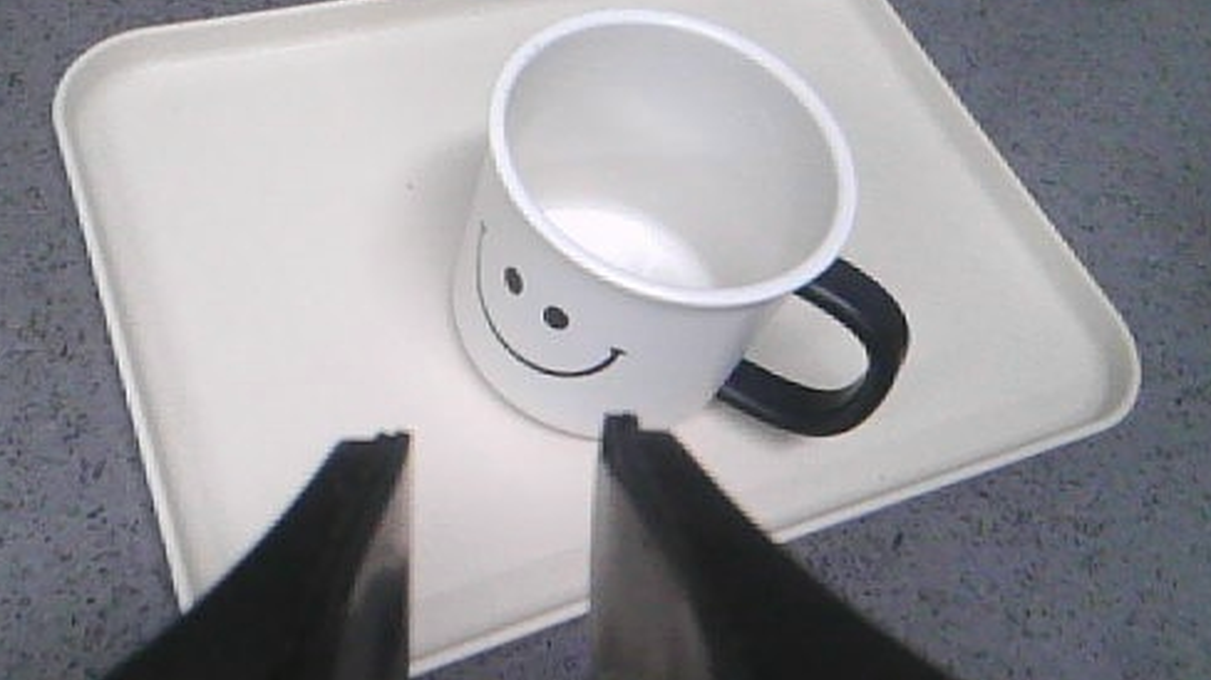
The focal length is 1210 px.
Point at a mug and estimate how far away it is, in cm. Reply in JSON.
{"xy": [666, 187], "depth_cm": 35.5}
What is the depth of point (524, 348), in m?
0.32
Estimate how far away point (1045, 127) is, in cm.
46.3
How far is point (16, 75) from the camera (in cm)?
38.7
